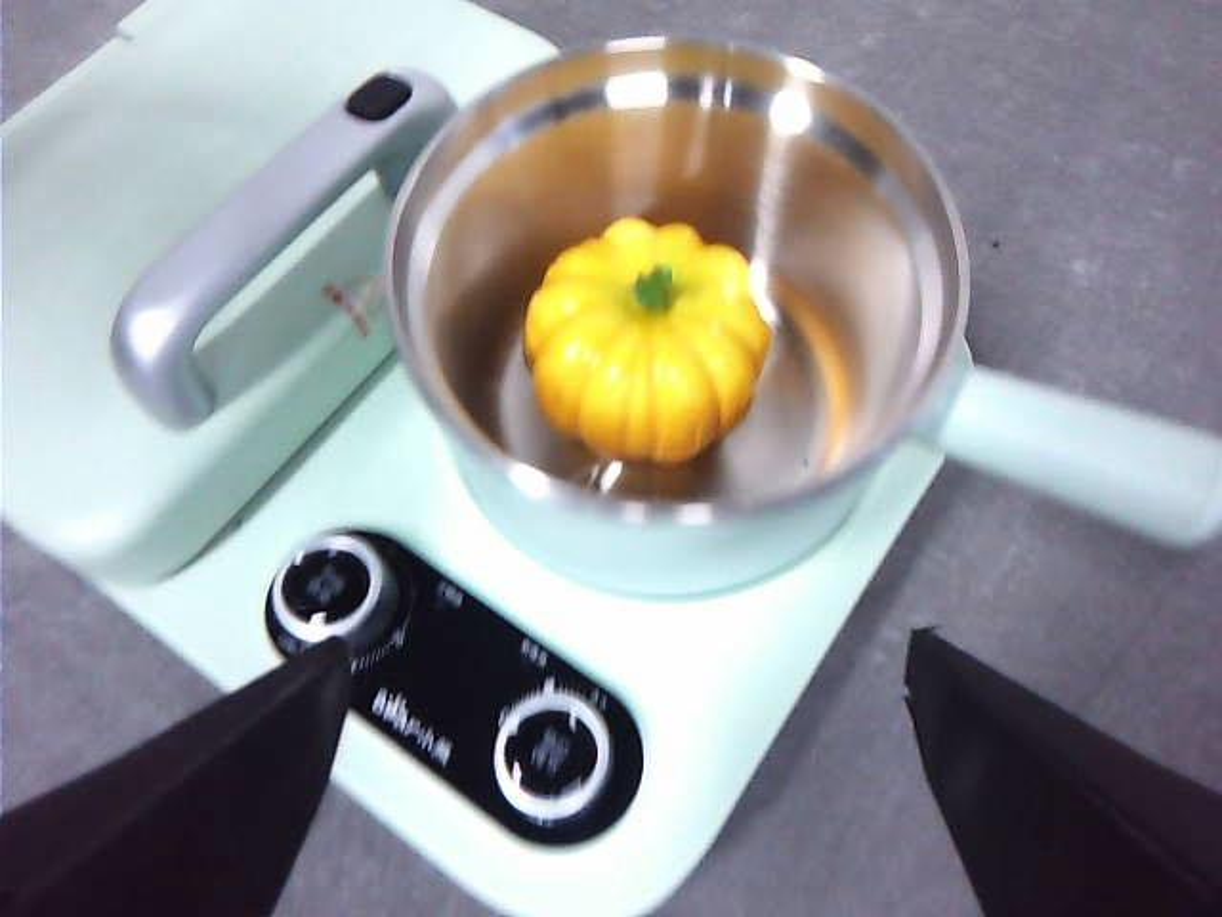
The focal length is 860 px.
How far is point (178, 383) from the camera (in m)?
0.256
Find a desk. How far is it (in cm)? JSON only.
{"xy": [1108, 190], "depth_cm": 42.2}
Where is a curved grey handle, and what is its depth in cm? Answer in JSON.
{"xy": [249, 247], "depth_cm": 25.3}
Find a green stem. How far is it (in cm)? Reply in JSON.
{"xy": [655, 289], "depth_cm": 26.0}
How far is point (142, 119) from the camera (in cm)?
32.5
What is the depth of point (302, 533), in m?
0.291
